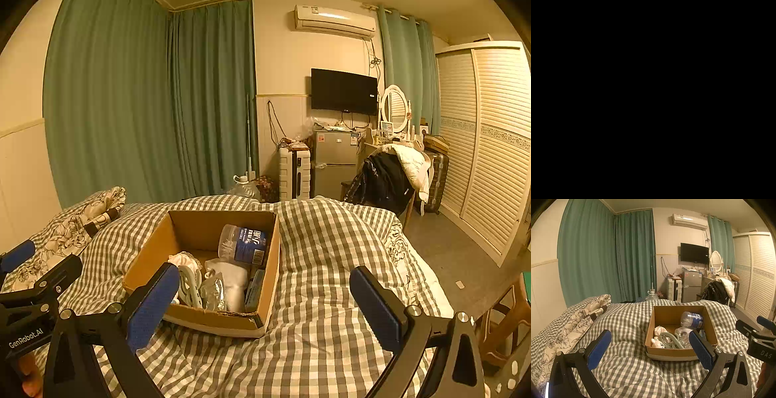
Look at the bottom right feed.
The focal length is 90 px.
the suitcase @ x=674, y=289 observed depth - 1.7m
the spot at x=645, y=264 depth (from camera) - 2.1m
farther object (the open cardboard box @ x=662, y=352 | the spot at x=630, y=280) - the spot at x=630, y=280
